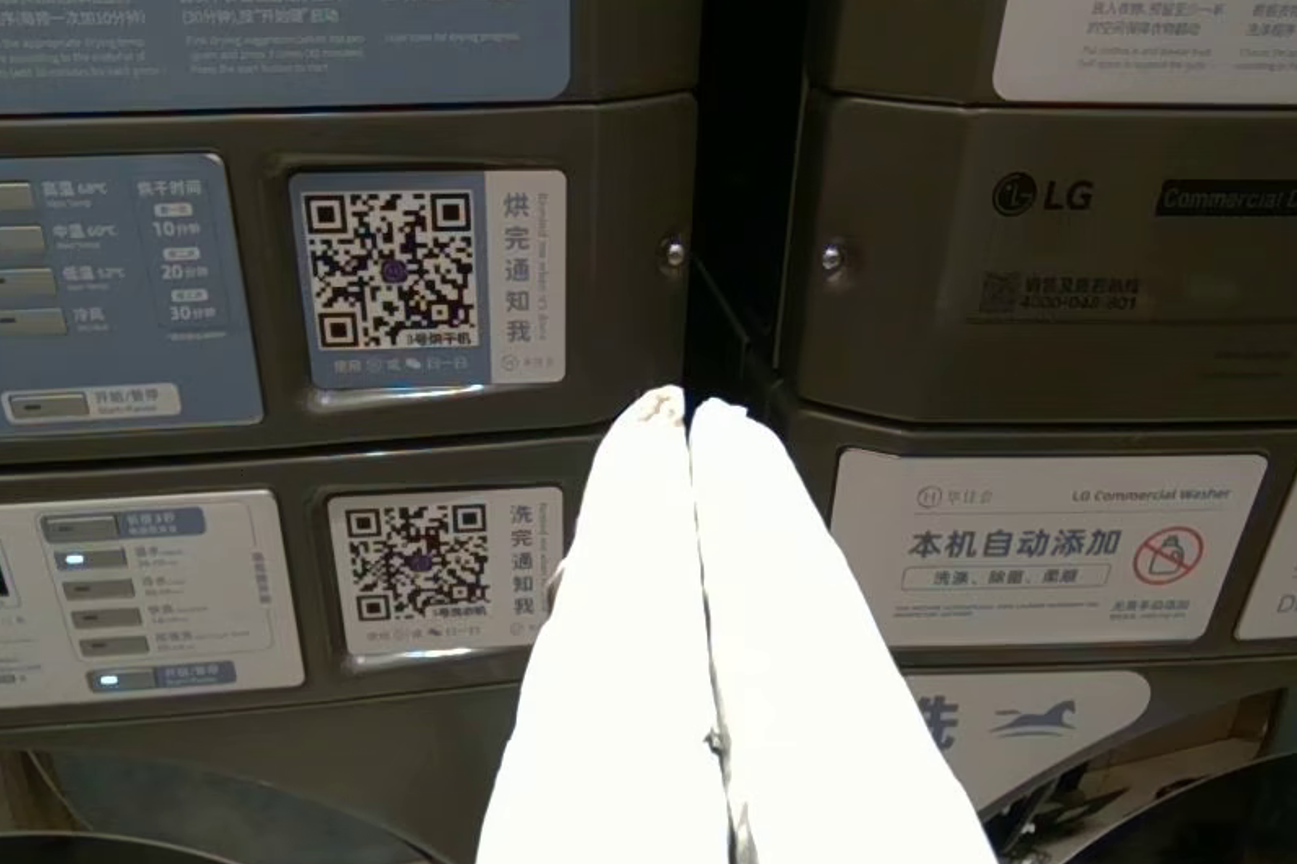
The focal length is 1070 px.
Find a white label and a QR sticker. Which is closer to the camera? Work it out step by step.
White label: pixel (1012, 551), depth ~ 49.3 cm
QR sticker: pixel (388, 237), depth ~ 39.9 cm
Depths: 39.9 < 49.3
Closer to the camera: QR sticker
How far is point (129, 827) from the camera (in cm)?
55.3
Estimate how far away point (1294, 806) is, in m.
0.633
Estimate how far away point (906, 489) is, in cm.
47.4
